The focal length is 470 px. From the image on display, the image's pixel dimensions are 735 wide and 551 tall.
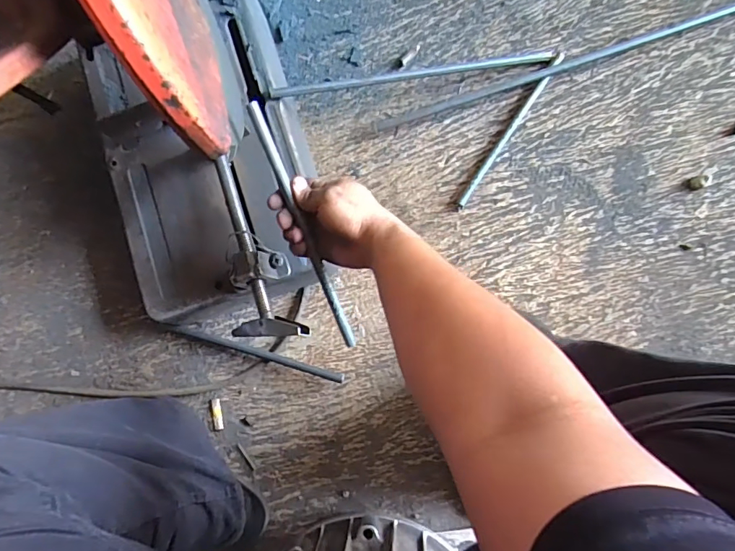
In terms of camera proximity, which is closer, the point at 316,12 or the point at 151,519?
the point at 151,519

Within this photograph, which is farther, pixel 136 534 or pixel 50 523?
pixel 136 534

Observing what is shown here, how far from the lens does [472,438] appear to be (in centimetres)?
26.9

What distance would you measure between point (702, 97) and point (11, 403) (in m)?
1.05

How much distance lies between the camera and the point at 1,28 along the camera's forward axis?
12.97 inches

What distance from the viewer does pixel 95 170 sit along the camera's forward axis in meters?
0.69

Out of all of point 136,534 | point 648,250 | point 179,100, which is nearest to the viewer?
point 179,100

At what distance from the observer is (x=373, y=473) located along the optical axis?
0.62 meters

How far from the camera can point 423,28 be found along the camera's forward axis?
67.7 cm

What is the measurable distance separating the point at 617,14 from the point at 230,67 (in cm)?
53.6

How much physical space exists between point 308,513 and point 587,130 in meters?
0.64

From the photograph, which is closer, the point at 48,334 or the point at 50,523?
the point at 50,523

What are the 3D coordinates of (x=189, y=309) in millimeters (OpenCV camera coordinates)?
(-226, 43, 596)

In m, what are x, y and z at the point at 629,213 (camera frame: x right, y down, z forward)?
(0.349, -0.082, 0.626)

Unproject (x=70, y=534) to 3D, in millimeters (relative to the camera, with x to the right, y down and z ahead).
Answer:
(-201, 176, 317)

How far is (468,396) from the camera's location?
28.1 centimetres

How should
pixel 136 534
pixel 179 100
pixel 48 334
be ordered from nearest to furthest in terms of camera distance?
pixel 179 100 → pixel 136 534 → pixel 48 334

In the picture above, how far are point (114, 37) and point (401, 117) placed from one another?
1.479ft

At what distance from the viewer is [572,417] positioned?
0.787 feet

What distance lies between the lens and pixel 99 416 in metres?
0.50

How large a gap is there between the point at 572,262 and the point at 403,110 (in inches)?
12.38

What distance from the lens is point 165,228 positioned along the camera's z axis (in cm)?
61.3

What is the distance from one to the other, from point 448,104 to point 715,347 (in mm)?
474
